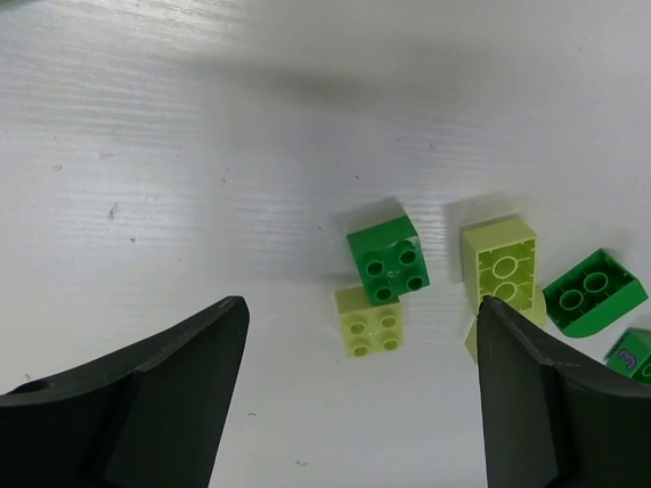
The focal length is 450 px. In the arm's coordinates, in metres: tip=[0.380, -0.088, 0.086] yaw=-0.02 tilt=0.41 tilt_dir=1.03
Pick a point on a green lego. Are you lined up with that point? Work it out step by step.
Green lego: pixel (385, 249)
Going straight down, the gripper lands at: (320, 217)
Error right in the picture ≈ 0.027 m
Error up in the picture ≈ -0.009 m
Picture right, in the arm's axes = (cos(yaw), sin(yaw)) = (cos(-0.02), sin(-0.02)) = (1.000, -0.020)
Picture up, in the arm's axes = (-sin(yaw), cos(yaw)) = (0.020, 1.000)
Move = error right × picture right + error up × picture up = 0.027 × (1.000, -0.020) + (-0.009) × (0.020, 1.000) = (0.027, -0.010) m
New position = tip + move = (0.380, -0.088) + (0.027, -0.010) = (0.407, -0.098) m
Length of the move = √(0.027² + (-0.010)²) = 0.029 m
Lined up (within 0.02 m)? 0.029 ≥ 0.02, so no
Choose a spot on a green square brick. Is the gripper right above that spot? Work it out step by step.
Green square brick: pixel (644, 357)
Going straight down, the gripper lands at: (320, 217)
Error right in the picture ≈ 0.200 m
Error up in the picture ≈ -0.106 m
Picture right, in the arm's axes = (cos(yaw), sin(yaw)) = (cos(-0.02), sin(-0.02)) = (1.000, -0.020)
Picture up, in the arm's axes = (-sin(yaw), cos(yaw)) = (0.020, 1.000)
Move = error right × picture right + error up × picture up = 0.200 × (1.000, -0.020) + (-0.106) × (0.020, 1.000) = (0.198, -0.110) m
New position = tip + move = (0.380, -0.088) + (0.198, -0.110) = (0.578, -0.198) m
Length of the move = √(0.198² + (-0.110)²) = 0.227 m
Lined up (within 0.02 m)? 0.227 ≥ 0.02, so no
